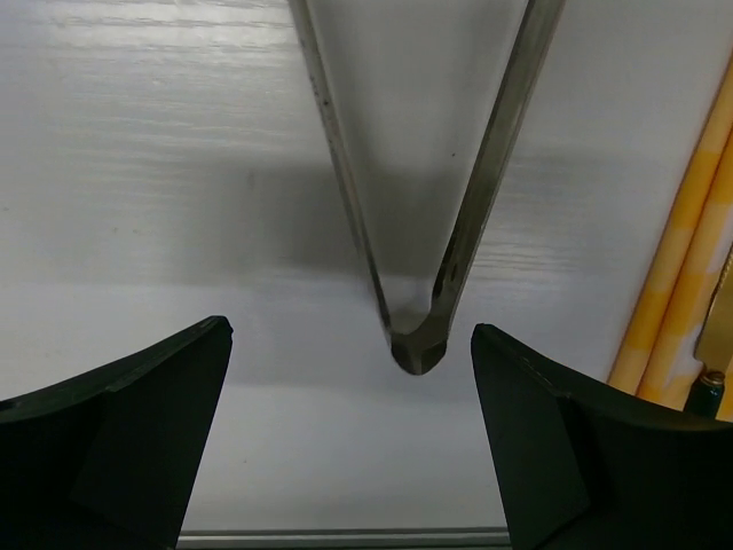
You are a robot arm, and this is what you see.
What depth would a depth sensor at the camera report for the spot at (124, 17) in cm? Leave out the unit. 12.7
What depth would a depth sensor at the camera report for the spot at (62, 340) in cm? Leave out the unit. 17.5
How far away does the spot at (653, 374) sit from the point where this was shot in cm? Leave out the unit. 18.7
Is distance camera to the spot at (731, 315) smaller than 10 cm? no
